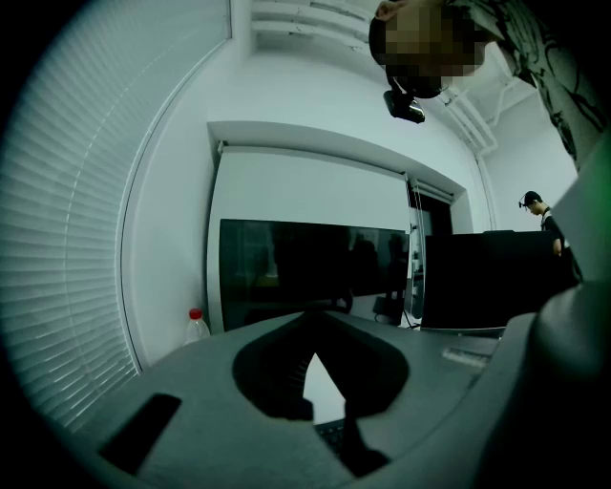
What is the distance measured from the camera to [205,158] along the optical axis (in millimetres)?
595

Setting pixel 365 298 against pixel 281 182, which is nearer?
pixel 365 298

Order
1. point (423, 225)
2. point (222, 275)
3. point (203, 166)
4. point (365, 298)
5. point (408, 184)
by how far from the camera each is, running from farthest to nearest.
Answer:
point (423, 225)
point (408, 184)
point (203, 166)
point (365, 298)
point (222, 275)

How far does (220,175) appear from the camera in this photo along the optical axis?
64.9cm

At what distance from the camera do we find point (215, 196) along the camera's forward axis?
63.8 cm

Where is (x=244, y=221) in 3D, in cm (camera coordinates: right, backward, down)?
(-16.3, -35.2, -5.7)

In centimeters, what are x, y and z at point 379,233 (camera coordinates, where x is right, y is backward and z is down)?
(22.8, -43.3, -3.1)

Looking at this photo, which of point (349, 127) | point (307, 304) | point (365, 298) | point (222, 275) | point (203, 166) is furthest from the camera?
point (349, 127)

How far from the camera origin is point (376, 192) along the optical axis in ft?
2.769

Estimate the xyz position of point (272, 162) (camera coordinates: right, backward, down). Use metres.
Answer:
(-0.194, -0.717, -0.439)

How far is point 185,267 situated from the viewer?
519 mm

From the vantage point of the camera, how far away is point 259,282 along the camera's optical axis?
0.358 metres

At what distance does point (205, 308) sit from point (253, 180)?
0.740m

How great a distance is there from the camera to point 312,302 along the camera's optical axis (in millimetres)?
385

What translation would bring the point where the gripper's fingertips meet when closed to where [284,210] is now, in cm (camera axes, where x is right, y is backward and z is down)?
(-12.9, -59.8, -21.7)

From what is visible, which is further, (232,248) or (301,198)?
(301,198)

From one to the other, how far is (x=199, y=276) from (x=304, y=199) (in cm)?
67.9

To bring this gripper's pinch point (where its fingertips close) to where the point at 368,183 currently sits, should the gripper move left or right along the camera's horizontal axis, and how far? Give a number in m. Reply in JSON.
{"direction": "right", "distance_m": 0.371}

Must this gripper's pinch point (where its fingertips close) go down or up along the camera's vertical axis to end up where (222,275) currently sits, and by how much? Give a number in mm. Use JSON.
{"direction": "down", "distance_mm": 32}

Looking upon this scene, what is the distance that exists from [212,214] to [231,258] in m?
0.437

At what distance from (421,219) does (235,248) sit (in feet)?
4.751

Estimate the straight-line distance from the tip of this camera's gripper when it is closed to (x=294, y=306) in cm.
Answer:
29.4

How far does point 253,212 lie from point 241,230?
1.180 ft

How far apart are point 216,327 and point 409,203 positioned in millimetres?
1461

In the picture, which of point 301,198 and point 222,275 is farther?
point 301,198

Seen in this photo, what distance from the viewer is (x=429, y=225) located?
1171 mm

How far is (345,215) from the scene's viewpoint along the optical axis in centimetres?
77.9
